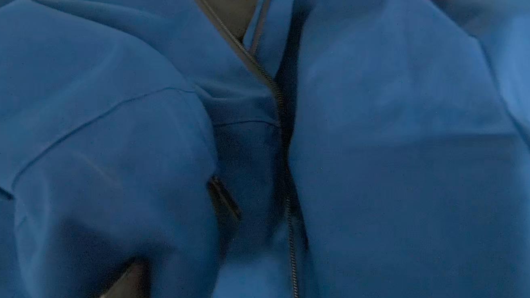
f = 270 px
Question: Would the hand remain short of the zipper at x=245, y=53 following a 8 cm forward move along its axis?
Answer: Yes.

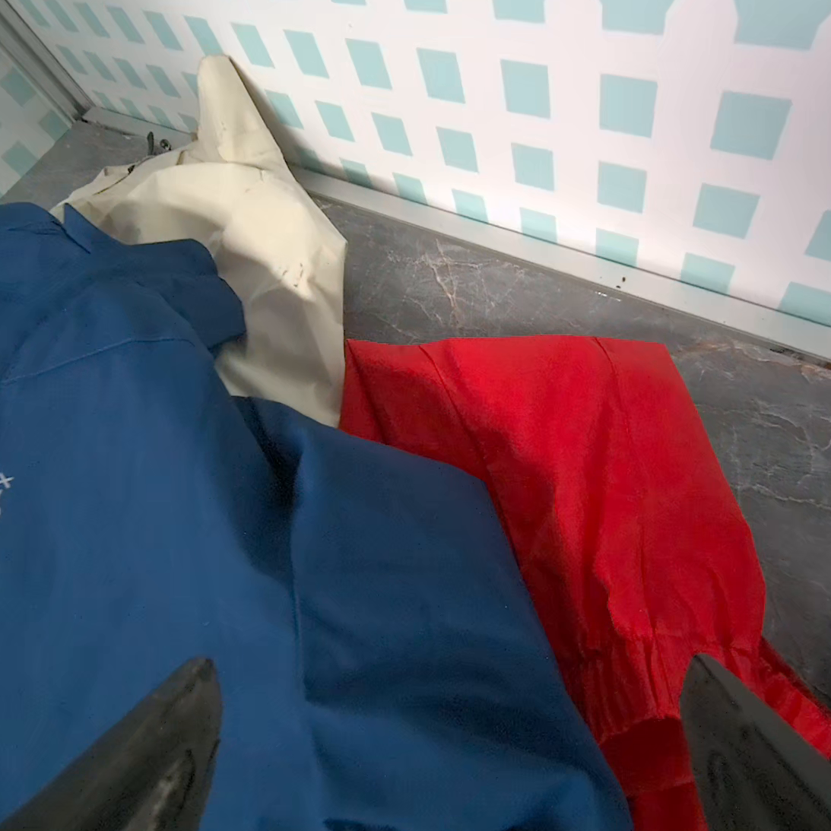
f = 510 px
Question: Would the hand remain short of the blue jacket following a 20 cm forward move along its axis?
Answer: No.

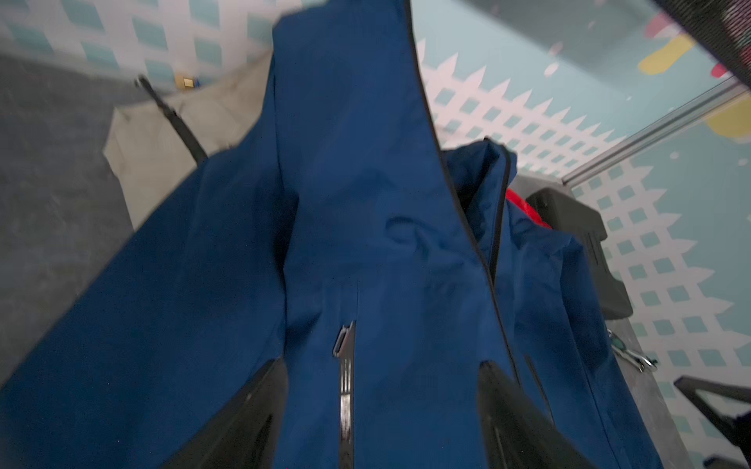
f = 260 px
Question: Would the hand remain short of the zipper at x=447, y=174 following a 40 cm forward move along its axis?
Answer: No.

